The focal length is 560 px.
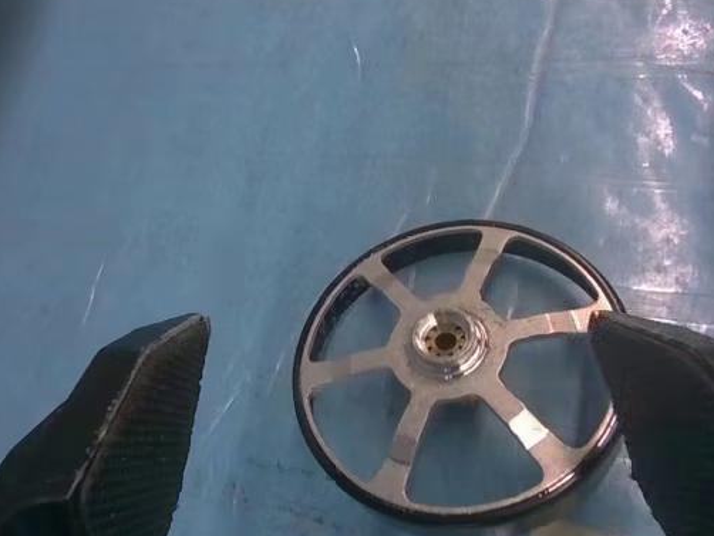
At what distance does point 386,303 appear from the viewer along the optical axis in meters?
0.168

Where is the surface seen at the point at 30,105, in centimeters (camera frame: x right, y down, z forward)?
(-14.9, -7.4, 24.8)

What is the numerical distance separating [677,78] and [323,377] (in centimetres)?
13.5

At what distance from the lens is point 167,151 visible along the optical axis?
214mm

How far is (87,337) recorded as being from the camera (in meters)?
0.197

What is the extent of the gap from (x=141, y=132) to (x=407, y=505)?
175 mm

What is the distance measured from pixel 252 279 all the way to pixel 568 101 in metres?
0.114

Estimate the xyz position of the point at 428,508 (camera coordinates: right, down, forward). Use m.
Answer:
(0.016, 0.054, 0.123)

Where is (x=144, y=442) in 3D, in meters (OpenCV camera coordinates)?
(-0.028, 0.023, 0.072)

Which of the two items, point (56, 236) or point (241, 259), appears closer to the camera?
point (241, 259)

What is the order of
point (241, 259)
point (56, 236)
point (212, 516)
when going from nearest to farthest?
point (212, 516), point (241, 259), point (56, 236)

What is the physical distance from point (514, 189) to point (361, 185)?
0.158ft

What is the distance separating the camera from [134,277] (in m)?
0.199

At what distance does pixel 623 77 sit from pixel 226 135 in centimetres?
13.5

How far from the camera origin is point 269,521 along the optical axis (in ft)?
0.510

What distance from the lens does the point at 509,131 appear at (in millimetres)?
175

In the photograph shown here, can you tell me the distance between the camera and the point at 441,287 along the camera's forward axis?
163mm

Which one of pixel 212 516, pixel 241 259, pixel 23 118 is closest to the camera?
pixel 212 516

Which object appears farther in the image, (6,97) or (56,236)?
(6,97)

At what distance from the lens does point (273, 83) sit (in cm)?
20.9

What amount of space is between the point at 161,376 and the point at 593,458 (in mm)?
93

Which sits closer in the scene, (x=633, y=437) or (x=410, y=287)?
(x=633, y=437)

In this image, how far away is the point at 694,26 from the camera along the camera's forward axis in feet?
0.557
